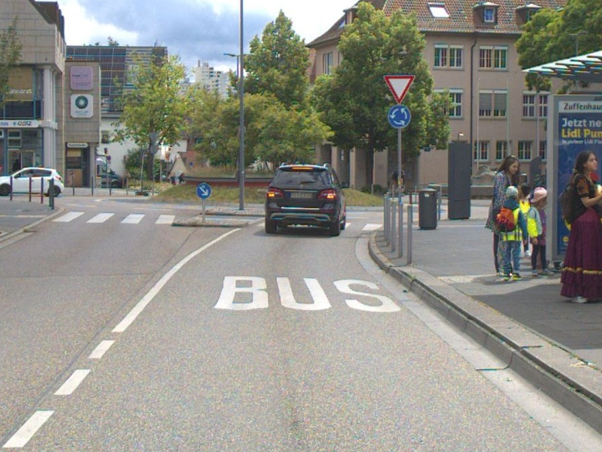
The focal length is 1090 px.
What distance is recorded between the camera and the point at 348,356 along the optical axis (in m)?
9.66

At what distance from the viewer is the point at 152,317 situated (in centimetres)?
1168

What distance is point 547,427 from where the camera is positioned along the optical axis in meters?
7.02

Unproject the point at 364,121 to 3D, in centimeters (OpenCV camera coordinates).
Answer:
(424, -663, 7257)

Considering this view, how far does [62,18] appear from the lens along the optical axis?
71.0 m

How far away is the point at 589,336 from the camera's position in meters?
9.58

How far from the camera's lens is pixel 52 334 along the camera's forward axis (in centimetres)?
1070

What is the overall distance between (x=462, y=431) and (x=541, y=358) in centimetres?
205

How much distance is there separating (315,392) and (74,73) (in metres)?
70.5

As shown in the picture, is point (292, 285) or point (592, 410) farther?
point (292, 285)

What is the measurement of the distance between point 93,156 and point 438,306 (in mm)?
65806

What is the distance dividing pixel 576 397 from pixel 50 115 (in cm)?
5907

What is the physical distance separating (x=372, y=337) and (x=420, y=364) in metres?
1.59

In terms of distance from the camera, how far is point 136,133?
7515cm

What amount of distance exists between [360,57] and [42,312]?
6209 centimetres

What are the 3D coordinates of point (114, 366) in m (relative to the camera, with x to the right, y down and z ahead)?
(-1.51, 1.07, 8.78)

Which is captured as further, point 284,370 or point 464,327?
point 464,327

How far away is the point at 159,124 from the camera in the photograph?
76305 millimetres

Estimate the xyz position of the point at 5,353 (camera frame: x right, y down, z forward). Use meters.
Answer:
(-2.57, 1.06, 9.38)

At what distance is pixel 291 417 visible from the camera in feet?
23.6

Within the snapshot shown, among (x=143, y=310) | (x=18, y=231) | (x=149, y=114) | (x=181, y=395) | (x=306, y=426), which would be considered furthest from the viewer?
(x=149, y=114)

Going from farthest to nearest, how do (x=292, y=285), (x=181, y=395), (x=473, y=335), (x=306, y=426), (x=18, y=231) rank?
(x=18, y=231) > (x=292, y=285) > (x=473, y=335) > (x=181, y=395) > (x=306, y=426)

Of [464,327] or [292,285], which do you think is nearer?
[464,327]
